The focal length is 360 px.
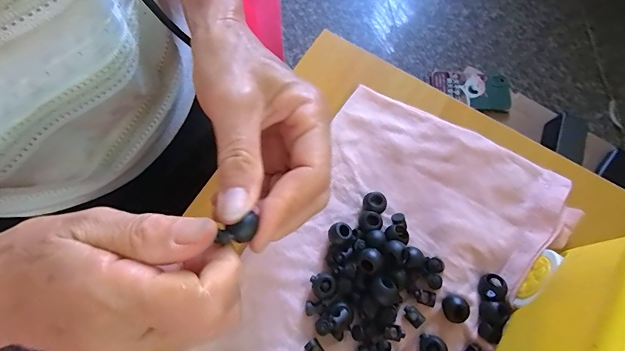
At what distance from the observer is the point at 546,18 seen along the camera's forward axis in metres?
1.012

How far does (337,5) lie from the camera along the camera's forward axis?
96.9 cm

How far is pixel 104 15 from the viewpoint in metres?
0.215

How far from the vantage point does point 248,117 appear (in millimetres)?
174

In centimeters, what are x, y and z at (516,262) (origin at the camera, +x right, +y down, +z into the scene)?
(12.9, 5.4, 23.1)

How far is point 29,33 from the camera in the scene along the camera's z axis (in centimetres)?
19.1

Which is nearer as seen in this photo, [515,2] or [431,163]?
[431,163]

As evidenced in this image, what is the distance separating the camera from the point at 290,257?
9.27 inches

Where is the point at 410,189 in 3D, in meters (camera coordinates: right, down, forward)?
(0.069, 0.009, 0.252)

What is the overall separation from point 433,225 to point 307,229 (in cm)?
8.4

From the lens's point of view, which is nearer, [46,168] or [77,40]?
[77,40]

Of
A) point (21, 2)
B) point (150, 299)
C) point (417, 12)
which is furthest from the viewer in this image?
point (417, 12)

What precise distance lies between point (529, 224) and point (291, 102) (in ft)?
0.583

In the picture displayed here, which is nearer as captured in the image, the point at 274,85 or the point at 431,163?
the point at 274,85

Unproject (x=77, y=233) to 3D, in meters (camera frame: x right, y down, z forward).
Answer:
(-0.098, 0.024, 0.151)

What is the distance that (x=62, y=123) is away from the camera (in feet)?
0.818

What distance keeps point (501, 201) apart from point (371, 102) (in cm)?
11.4

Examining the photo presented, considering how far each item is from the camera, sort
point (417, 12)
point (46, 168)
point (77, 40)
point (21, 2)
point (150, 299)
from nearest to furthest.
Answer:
point (150, 299), point (21, 2), point (77, 40), point (46, 168), point (417, 12)

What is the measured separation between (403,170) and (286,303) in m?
0.119

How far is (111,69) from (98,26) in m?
0.034

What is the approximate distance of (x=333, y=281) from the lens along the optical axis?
223mm

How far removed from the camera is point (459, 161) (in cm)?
25.2

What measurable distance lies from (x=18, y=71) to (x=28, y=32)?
0.027 m
